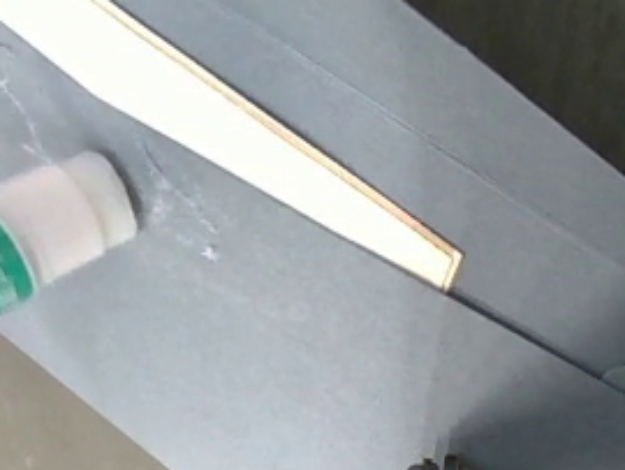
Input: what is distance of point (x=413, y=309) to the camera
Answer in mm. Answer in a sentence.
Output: Point (x=413, y=309) sits about 134 mm away.
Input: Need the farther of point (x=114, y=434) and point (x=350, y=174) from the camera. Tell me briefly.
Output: point (x=114, y=434)
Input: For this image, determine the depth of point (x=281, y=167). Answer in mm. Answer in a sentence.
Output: I'd estimate 139 mm.
